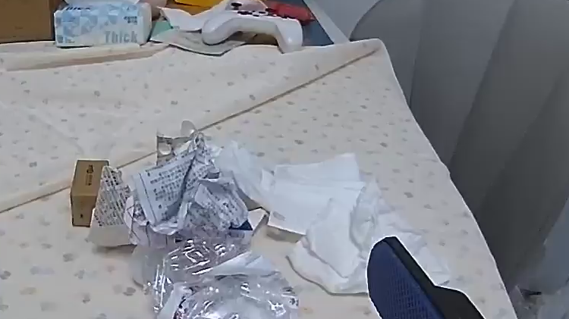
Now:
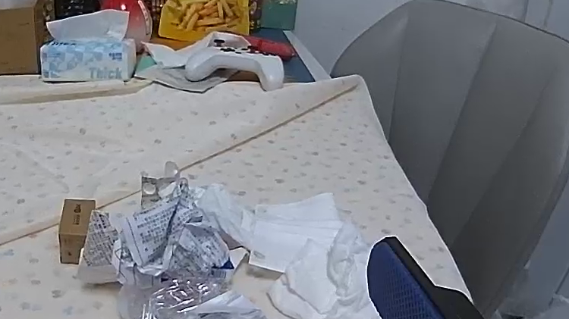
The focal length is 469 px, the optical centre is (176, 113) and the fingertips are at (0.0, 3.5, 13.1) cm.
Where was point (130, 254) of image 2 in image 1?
[143, 212]
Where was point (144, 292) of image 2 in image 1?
[158, 252]
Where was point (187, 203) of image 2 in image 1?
[203, 159]
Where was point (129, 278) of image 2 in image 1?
[142, 238]
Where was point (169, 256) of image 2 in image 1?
[184, 214]
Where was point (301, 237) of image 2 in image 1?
[323, 197]
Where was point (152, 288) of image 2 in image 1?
[166, 248]
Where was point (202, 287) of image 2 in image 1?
[219, 247]
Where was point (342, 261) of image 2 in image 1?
[366, 221]
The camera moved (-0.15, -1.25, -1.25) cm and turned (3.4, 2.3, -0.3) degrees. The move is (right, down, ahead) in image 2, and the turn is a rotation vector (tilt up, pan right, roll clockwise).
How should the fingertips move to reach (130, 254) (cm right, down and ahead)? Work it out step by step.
Same point in image 1: (143, 212)
Lens distortion: too large to triangulate
Estimated depth ≈ 25.8 cm
Right of the camera ≈ -2.6 cm
Down from the camera ≈ 8.0 cm
Offset = (right, down, depth) − fingertips = (-2.6, 8.0, 25.8) − (0.0, 3.5, 13.1) = (-2.6, 4.5, 12.7) cm
If I closed now, would that point be between the fingertips? no
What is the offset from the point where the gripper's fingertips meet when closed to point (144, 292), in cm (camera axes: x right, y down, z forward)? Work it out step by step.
Same point in image 1: (158, 252)
Lens distortion: small
Corrected for the turn = (158, 252) rotated by (-3.4, -2.3, 0.3) degrees = (138, 283)
Disparity in y = 283 − 292 = -9 px, too small to triangulate
Estimated depth ≈ 26.9 cm
Right of the camera ≈ -1.9 cm
Down from the camera ≈ 10.8 cm
Offset = (right, down, depth) − fingertips = (-1.9, 10.8, 26.9) − (0.0, 3.5, 13.1) = (-1.9, 7.3, 13.8) cm
If I closed now, would that point be between the fingertips? no
